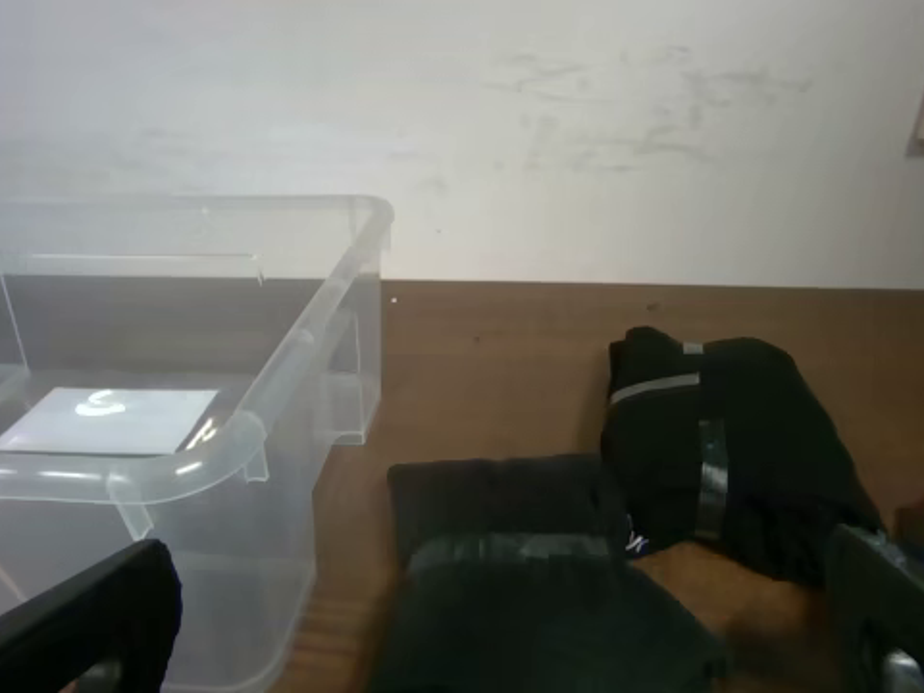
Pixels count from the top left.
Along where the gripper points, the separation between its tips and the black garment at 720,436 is 7.8 inches.
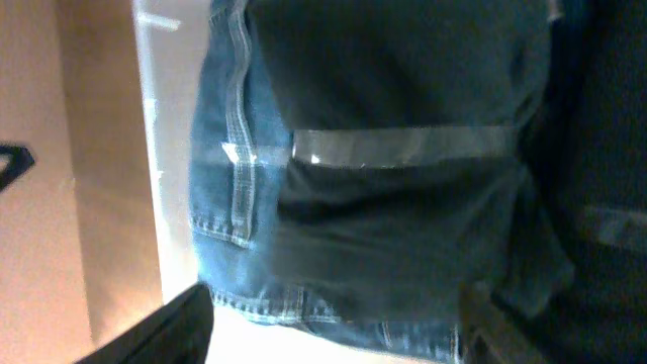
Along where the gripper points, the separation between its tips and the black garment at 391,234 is 2.4 inches.
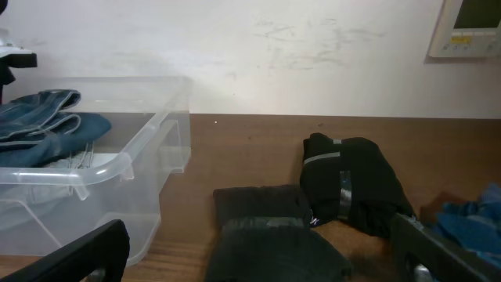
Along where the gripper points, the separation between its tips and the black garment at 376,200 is 6.6 inches.
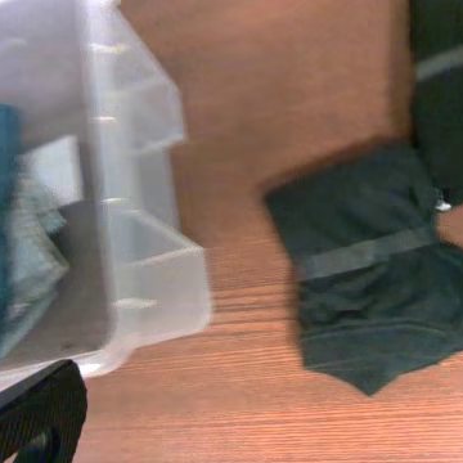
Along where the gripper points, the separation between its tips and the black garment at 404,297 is 6.0 inches.
